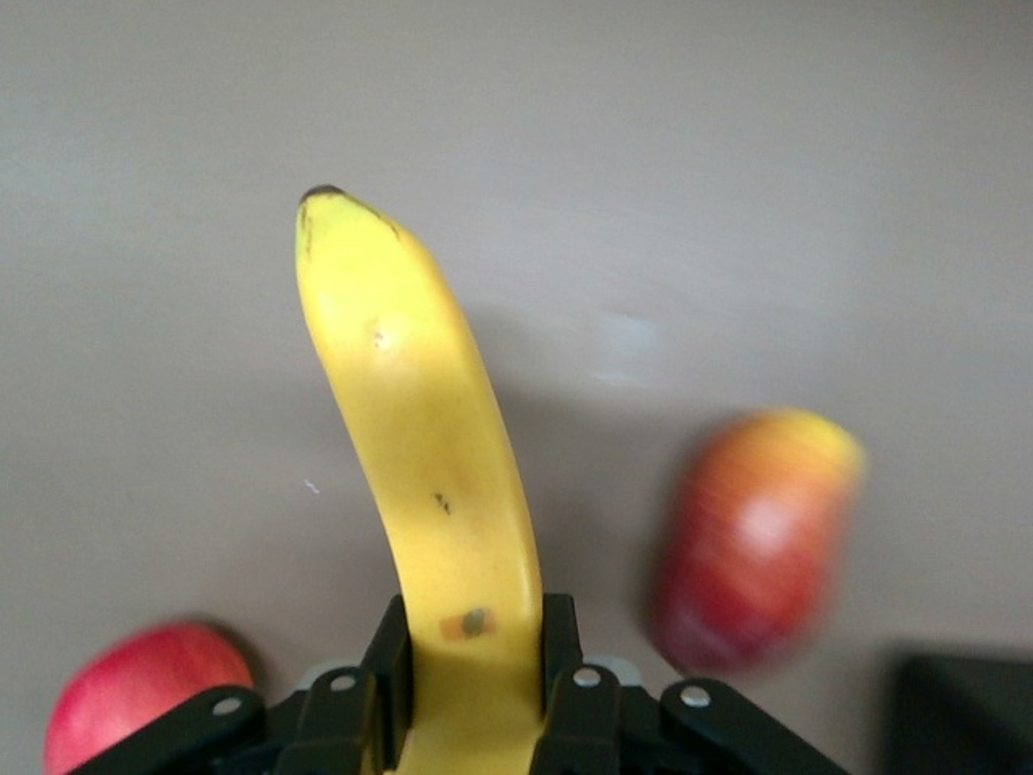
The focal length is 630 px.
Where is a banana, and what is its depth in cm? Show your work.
Position in the image: (393, 339)
Endpoints: (371, 490), (513, 461)
Size in the image = sqrt((513 - 371)^2 + (490 - 461)^2) = 145 px
Physical size: about 3.1 cm
Distance = focal length * physical size / size in the image = 630 * 3.1 / 145 = 13.5 cm
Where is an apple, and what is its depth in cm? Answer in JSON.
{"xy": [173, 661], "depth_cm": 26.8}
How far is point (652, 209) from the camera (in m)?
0.276
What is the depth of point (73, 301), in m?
0.296
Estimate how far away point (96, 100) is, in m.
0.286
